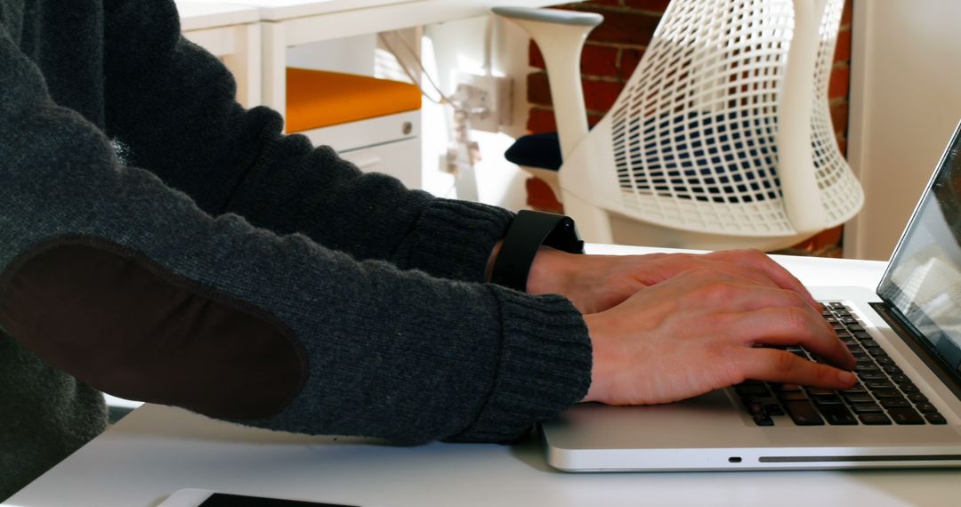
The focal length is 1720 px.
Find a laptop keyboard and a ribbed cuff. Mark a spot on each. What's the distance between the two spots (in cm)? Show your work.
Laptop keyboard: pixel (850, 403), depth ≈ 100.1 cm
Ribbed cuff: pixel (533, 366), depth ≈ 97.0 cm
Difference across the image ≈ 18.7 cm
Depth difference = 100.1 - 97.0 = 3.1 cm
Total distance = √(difference across the image² + depth difference²) = √(18.7² + 3.1²) = 19.0 cm
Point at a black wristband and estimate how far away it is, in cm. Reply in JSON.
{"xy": [529, 244], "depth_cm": 111.0}
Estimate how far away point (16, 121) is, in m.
0.917
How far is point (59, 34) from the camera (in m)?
1.095
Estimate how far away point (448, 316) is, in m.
0.961
